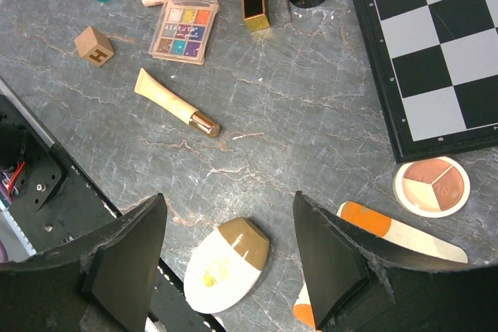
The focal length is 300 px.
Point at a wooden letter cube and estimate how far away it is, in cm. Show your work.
Position in the image: (94, 45)
Edge pixels: (82, 58), (105, 35)
Apparent size = √((105 − 82)² + (58 − 35)²) = 33 px
True size ≈ 4.0 cm
Depth = focal length × true size / apparent size = 300 × 4.0 / 33 = 36.4 cm
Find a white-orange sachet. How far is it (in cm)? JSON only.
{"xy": [398, 232], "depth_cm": 24.2}
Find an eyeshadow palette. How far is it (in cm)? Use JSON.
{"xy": [183, 31], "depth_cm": 33.6}
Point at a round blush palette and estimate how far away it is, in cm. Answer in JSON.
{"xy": [433, 186], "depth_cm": 22.7}
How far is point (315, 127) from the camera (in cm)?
27.9
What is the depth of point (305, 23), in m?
0.296
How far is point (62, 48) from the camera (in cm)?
41.8
